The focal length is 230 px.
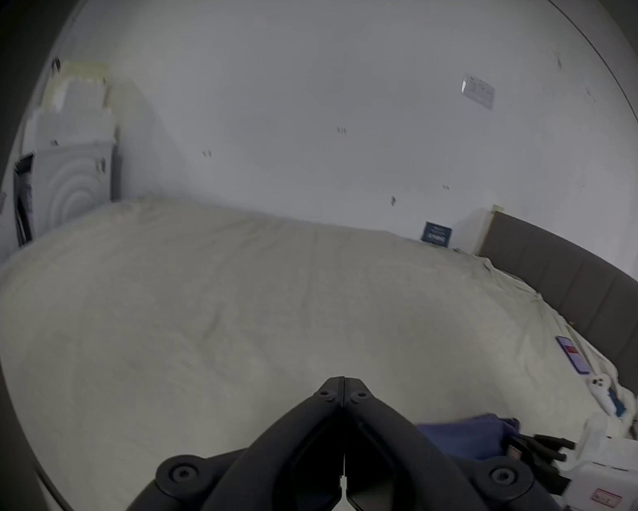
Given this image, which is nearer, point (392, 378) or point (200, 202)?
point (392, 378)

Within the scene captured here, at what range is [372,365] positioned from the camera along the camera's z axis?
309 mm

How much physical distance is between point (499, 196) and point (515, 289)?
69.1cm

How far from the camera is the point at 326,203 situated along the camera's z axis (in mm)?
1129

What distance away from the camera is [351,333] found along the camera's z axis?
371 millimetres

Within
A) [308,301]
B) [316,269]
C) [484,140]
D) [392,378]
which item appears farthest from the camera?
[484,140]

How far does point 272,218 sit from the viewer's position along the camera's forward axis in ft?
3.170

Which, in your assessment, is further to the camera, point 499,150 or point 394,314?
point 499,150

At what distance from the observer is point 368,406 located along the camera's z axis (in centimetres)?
7.6

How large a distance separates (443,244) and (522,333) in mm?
835

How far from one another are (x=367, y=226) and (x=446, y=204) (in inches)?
18.16

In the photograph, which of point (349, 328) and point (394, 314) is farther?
point (394, 314)

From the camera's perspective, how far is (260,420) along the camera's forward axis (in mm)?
204

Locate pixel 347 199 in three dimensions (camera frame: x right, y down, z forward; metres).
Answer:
(0.138, -0.279, 1.123)

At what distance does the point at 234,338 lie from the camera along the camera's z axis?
12.23 inches

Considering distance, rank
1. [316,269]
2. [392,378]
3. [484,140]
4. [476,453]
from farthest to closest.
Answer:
1. [484,140]
2. [316,269]
3. [392,378]
4. [476,453]

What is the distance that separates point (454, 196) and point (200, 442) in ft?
4.508

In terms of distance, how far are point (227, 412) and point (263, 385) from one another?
57mm

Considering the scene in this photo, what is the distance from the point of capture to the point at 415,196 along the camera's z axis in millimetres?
1112

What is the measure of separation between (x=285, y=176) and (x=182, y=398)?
103.2 centimetres

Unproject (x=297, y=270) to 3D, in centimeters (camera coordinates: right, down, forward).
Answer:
(-5.0, 3.5, 54.8)

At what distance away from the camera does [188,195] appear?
1.103m

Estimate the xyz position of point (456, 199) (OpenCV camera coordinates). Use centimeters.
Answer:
(74.4, -32.7, 110.8)
